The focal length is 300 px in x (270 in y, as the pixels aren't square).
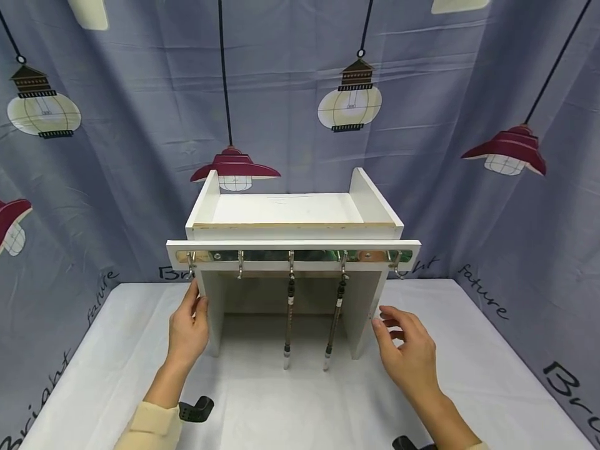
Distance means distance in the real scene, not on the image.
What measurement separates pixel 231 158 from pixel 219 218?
0.151 m

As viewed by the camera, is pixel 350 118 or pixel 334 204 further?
pixel 334 204

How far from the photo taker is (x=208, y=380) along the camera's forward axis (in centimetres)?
60.3

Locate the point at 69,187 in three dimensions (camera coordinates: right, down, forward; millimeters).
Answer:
(-508, -94, 590)

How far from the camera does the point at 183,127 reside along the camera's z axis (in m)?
0.567

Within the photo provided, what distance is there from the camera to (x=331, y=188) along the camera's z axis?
70.3 centimetres

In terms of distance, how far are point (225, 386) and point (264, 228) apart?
16.05 inches

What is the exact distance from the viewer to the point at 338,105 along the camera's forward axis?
583 millimetres

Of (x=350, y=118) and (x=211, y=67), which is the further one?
(x=350, y=118)

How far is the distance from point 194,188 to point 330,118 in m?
0.330

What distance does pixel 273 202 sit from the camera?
669mm

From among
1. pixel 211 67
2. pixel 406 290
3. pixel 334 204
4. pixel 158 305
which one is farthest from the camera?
pixel 406 290

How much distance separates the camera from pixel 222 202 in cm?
65.2

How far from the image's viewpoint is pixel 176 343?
0.458m

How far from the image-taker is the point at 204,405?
44.6 centimetres

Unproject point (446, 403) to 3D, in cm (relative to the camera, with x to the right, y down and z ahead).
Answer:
(19.7, 27.1, 44.0)

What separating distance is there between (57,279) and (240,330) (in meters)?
0.425

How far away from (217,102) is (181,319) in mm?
445

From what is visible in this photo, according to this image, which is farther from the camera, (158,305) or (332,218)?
(158,305)

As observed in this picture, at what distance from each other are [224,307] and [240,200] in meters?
0.332

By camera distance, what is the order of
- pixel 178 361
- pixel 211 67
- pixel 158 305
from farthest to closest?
pixel 158 305 → pixel 211 67 → pixel 178 361

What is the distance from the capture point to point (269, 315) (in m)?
0.776

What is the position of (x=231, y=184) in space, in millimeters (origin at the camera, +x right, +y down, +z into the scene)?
(-159, -105, 672)
